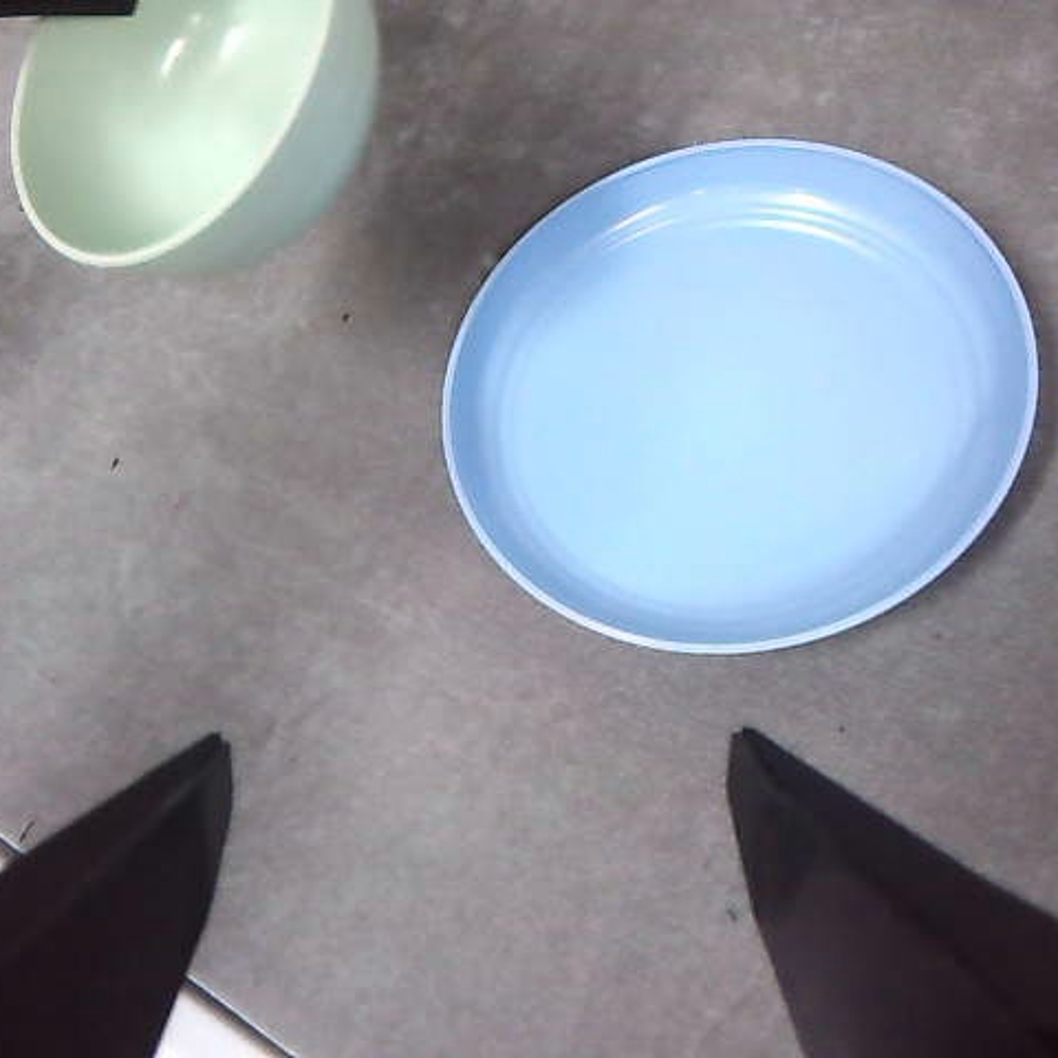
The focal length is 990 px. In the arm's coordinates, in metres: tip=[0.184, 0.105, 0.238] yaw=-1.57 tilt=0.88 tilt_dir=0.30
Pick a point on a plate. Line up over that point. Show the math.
Plate: pixel (741, 397)
Going straight down, the gripper lands at: (711, 920)
Gap right in the image ≈ 0.030 m
Gap up in the image ≈ 0.177 m
Image right, in the arm's axes = (cos(yaw), sin(yaw)) = (cos(-1.57), sin(-1.57)) = (0.001, -1.000)
Image up, in the arm's axes = (-sin(yaw), cos(yaw)) = (1.000, 0.001)
Move = gap right × image right + gap up × image up = 0.030 × (0.001, -1.000) + 0.177 × (1.000, 0.001) = (0.177, -0.030) m
Target = tip + move = (0.184, 0.105) + (0.177, -0.030) = (0.361, 0.075) m
Distance to move = √(0.177² + (-0.030)²) = 0.180 m
Lined up before moving (within 0.02 m)? 0.180 ≥ 0.02, so no
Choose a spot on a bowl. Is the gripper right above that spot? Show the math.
Bowl: pixel (186, 133)
Going straight down, the gripper lands at: (711, 920)
Gap right in the image ≈ -0.146 m
Gap up in the image ≈ 0.258 m
Image right, in the arm's axes = (cos(yaw), sin(yaw)) = (cos(-1.57), sin(-1.57)) = (0.001, -1.000)
Image up, in the arm's axes = (-sin(yaw), cos(yaw)) = (1.000, 0.001)
Move = gap right × image right + gap up × image up = -0.146 × (0.001, -1.000) + 0.258 × (1.000, 0.001) = (0.258, 0.146) m
Target = tip + move = (0.184, 0.105) + (0.258, 0.146) = (0.442, 0.251) m
Distance to move = √(0.258² + 0.146²) = 0.296 m
Lined up (within 0.02 m)? 0.296 ≥ 0.02, so no
